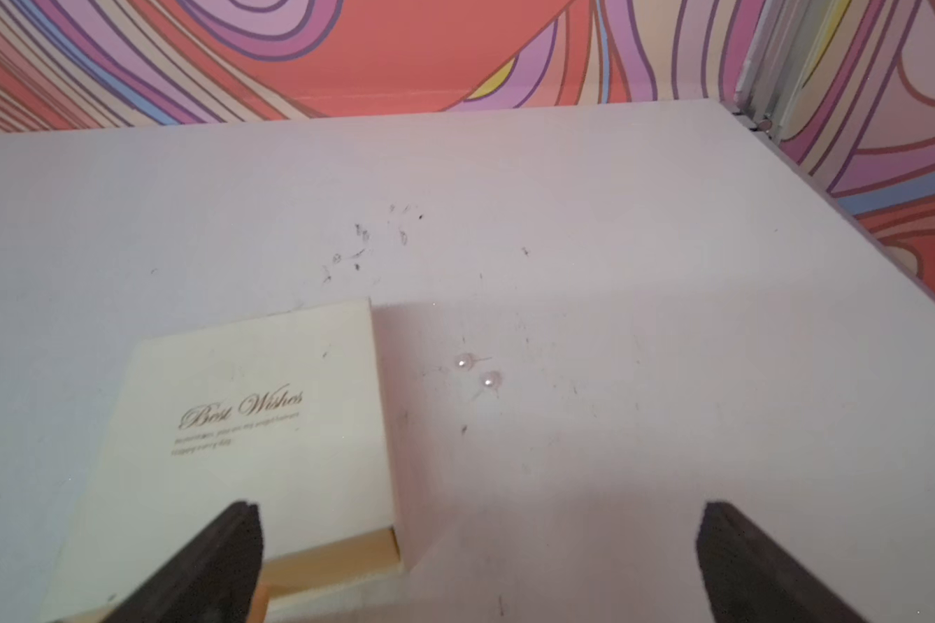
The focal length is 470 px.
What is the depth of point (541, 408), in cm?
20.1
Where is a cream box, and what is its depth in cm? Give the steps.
Pixel: (257, 445)
Endpoints: (83, 494), (389, 454)
Apparent span = sqrt((389 - 83)^2 + (494 - 454)^2) = 309 px
True span ≈ 9.0 cm
Depth = focal length * true span / apparent span = 470 * 9.0 / 309 = 13.7 cm
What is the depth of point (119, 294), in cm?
24.8
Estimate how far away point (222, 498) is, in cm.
13.8
